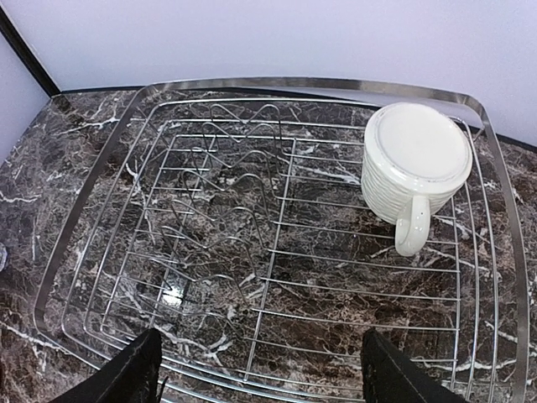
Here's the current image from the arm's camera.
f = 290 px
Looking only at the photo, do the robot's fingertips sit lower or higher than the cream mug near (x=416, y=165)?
In the photo, the robot's fingertips appear lower than the cream mug near (x=416, y=165).
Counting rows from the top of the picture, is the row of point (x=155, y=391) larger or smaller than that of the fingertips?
The row number is larger for point (x=155, y=391).
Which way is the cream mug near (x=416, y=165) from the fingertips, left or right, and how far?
In the left-right direction, the cream mug near (x=416, y=165) is displaced from the claw by 4.9 in to the right.
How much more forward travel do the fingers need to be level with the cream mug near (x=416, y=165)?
The along-axis distance from the fingertips to the cream mug near (x=416, y=165) works out to 5.5 in.
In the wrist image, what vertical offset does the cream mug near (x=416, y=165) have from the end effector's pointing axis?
In the eye-in-hand camera, the up/down gap between the gripper's aim and the cream mug near (x=416, y=165) is 0.9 in up.
